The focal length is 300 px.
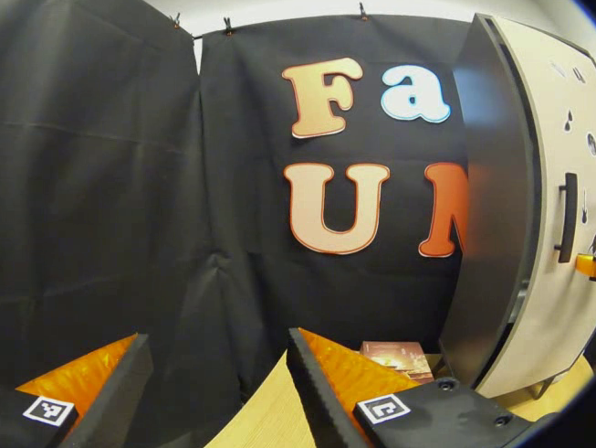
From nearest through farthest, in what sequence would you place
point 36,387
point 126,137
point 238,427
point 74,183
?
point 36,387, point 74,183, point 238,427, point 126,137

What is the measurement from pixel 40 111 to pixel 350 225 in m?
0.883

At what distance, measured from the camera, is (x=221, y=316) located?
0.950 metres

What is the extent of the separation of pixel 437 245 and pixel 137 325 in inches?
34.70

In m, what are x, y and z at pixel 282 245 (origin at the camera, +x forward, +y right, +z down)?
(1.003, -0.052, 0.084)

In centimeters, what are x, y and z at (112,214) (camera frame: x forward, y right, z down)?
(54.9, -40.5, -2.0)

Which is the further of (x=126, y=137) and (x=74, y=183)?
(x=126, y=137)

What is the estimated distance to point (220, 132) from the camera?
3.122 ft

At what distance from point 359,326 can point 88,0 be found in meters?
1.361

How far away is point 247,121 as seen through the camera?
0.979m

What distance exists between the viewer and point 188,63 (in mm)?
844

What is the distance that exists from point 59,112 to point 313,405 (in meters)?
0.630

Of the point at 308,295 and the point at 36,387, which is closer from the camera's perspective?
the point at 36,387

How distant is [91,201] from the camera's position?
0.488 m

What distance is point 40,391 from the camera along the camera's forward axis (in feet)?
0.182

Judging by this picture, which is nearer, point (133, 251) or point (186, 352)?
point (133, 251)

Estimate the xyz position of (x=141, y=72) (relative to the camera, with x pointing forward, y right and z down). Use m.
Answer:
(0.612, -0.401, -0.475)

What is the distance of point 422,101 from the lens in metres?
0.814

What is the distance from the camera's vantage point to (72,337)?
1.363ft

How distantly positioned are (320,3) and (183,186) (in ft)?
3.306

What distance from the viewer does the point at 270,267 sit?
1.027 m

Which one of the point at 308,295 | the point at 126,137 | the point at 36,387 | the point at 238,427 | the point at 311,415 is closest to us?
the point at 36,387

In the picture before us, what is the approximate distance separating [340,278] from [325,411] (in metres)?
0.885
